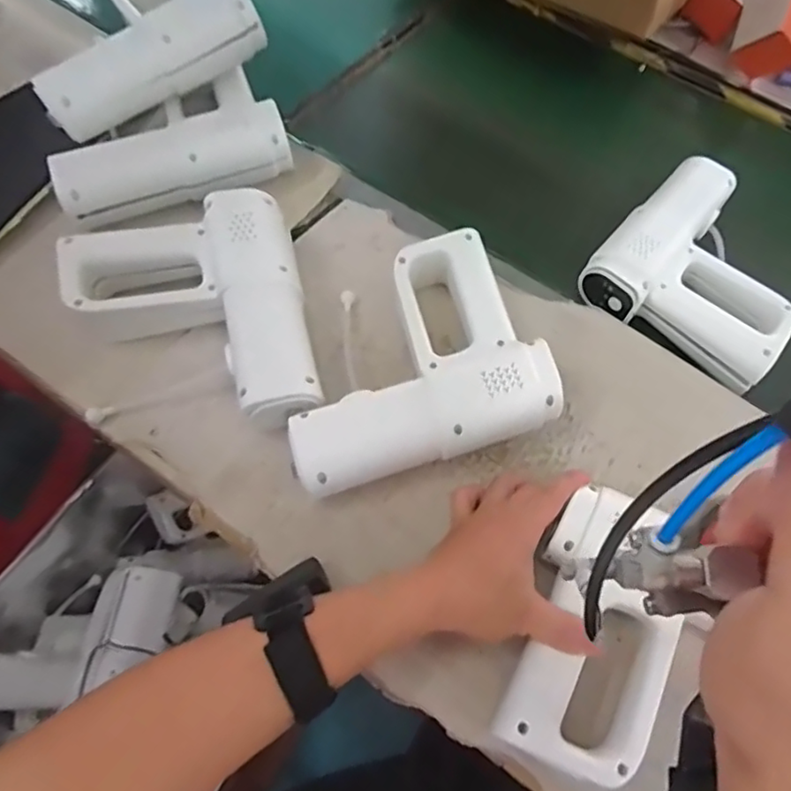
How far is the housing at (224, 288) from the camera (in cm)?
48.7
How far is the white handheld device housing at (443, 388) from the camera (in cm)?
48.7
